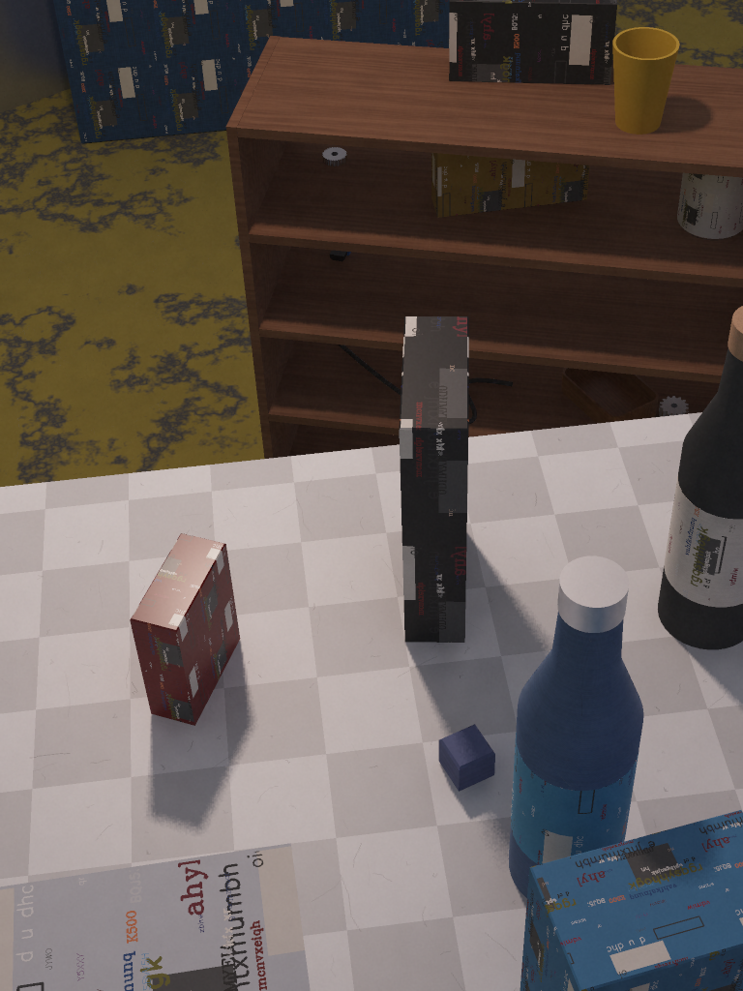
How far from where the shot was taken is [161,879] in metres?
0.823

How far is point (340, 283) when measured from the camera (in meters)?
1.820

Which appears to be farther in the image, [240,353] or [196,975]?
[240,353]

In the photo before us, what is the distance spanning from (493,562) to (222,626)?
187mm

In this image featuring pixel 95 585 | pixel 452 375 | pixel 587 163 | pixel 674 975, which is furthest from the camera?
pixel 587 163

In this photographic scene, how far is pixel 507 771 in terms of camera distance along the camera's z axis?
864 mm

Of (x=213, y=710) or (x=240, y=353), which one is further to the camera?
(x=240, y=353)

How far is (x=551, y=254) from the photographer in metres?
1.625

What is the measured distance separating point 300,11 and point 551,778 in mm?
2210

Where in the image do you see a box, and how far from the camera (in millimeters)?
[434,476], 830 millimeters

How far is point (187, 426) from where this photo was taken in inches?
89.09

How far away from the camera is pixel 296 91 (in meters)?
1.620

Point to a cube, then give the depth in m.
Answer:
(466, 757), 0.844 m

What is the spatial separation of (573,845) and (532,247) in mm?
989

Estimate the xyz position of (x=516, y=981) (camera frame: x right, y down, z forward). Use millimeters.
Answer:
(74, 249, 774)

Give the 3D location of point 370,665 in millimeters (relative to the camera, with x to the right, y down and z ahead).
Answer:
(-1, 103, 922)

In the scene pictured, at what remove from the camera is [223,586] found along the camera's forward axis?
2.919ft

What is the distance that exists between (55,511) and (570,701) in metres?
0.459

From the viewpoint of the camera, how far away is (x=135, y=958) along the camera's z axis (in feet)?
2.593
